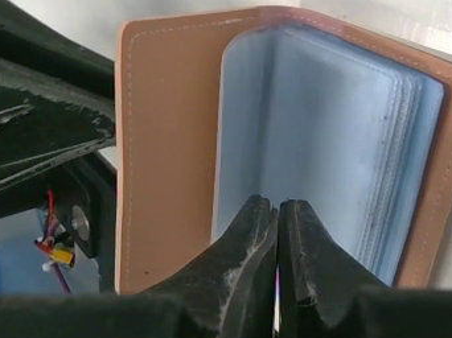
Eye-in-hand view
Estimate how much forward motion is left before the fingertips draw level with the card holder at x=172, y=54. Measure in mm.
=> 48
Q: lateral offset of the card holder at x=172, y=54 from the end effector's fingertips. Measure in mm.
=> left by 35
